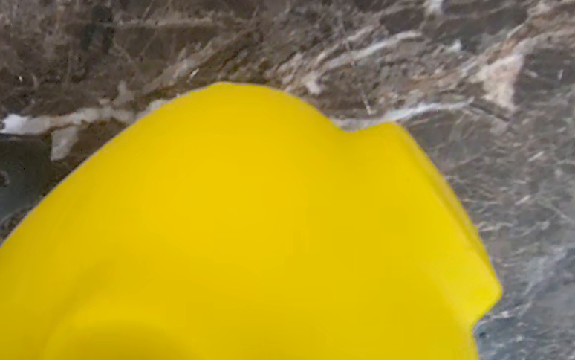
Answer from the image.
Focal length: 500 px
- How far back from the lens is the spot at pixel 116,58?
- About 154 millimeters.
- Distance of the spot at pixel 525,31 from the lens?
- 173 millimeters from the camera.
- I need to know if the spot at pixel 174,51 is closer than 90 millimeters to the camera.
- No.
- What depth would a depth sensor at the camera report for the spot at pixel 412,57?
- About 170 millimeters.
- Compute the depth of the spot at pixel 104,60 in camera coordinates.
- Estimated at 154 millimeters.
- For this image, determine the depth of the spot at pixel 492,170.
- 181 millimeters from the camera.
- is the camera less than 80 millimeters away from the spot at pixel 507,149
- No.
